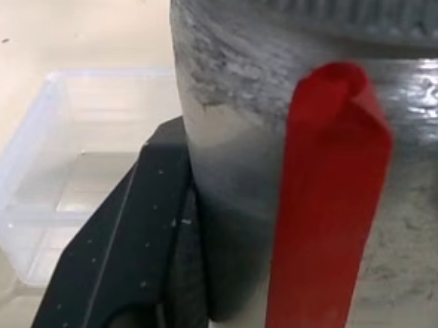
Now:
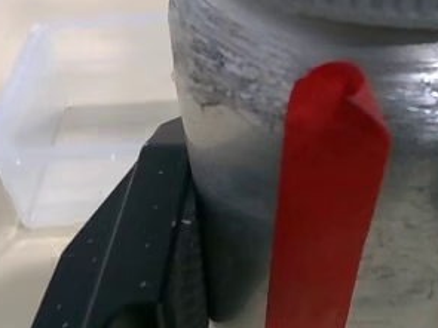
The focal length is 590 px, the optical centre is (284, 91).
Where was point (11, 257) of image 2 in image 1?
[5, 315]
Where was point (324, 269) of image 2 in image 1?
on the gripper
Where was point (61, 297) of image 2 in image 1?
on the gripper
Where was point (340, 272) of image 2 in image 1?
on the gripper
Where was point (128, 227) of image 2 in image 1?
on the gripper
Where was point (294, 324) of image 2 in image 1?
on the gripper
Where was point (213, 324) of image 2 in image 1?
on the gripper
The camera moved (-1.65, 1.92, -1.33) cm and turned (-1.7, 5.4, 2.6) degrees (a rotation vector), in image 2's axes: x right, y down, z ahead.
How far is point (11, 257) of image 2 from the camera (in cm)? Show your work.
Same point in image 1: (5, 315)
Lens distortion: small
With the camera's turn undone = (5, 315) rotated by (1.7, -5.4, -2.6) degrees = (-52, 320)
Parallax in x = -52 - 11 = -63 px
Pixels from centre = -52 - 284 = -336 px
Depth = (focal length * move right - pixels from centre * move ahead) / parallax = (590 * (-1.65) - (-336) * (-1.33)) / (-63) = (-973.5 - 446.88) / (-63) = -1420.38 / (-63) = 22.5 cm
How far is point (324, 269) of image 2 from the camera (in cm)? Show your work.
Same point in image 1: it moves with the camera, so can't triangulate
Depth by eye: about 6.1 cm
